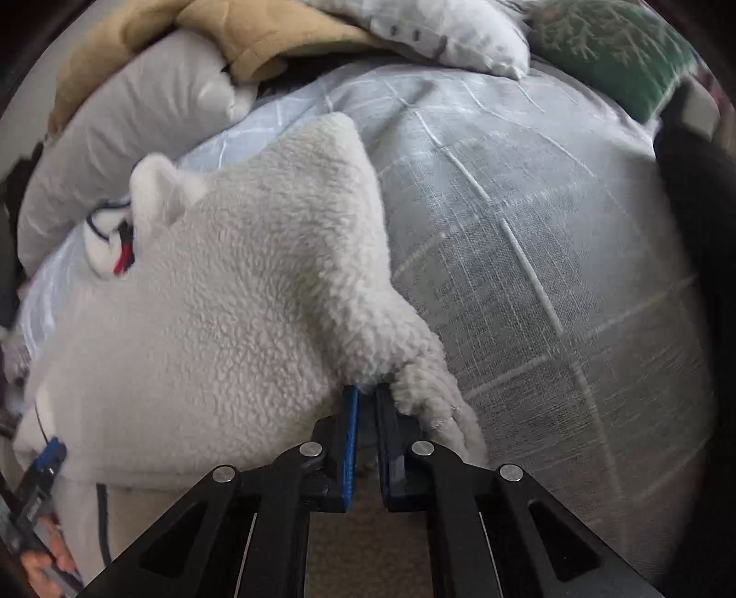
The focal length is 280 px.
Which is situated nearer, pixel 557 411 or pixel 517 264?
pixel 557 411

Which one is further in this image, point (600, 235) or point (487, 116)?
point (487, 116)

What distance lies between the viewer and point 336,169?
138mm

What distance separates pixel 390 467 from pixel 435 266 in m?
0.09

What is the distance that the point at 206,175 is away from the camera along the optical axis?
21.9cm

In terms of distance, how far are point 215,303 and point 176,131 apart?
0.28 m

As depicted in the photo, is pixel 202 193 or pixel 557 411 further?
pixel 202 193

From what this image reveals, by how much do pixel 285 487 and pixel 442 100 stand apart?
0.906ft

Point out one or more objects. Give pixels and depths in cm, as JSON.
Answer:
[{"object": "bed", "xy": [528, 239], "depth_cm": 10.5}]

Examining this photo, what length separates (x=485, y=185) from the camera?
0.12 m

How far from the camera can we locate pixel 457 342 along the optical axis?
10.7 centimetres

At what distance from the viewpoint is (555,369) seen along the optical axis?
0.09 m

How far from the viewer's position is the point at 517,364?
0.09m

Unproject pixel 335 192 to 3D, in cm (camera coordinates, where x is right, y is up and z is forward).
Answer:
(-1.7, 6.6, 13.2)

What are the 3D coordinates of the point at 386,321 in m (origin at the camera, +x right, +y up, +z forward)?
(0.006, 0.000, 0.105)

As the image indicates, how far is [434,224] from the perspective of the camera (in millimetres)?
128

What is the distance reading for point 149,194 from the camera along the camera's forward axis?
0.633ft

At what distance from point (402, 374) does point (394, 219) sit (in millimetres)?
83
